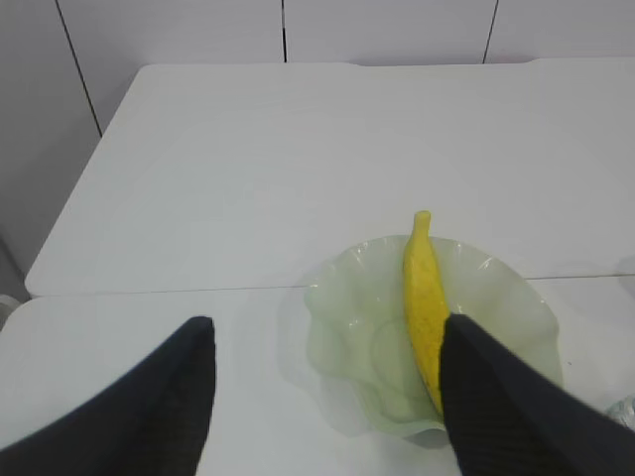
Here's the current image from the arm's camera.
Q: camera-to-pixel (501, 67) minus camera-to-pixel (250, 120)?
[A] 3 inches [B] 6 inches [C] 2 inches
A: [B] 6 inches
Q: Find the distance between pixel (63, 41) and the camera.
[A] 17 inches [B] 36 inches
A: [B] 36 inches
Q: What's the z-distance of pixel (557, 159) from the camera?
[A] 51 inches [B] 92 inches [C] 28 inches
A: [C] 28 inches
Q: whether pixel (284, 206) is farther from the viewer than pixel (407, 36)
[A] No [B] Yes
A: [A] No
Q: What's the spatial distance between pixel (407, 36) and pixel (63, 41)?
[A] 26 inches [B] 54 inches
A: [A] 26 inches
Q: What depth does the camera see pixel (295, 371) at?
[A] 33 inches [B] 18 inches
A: [B] 18 inches
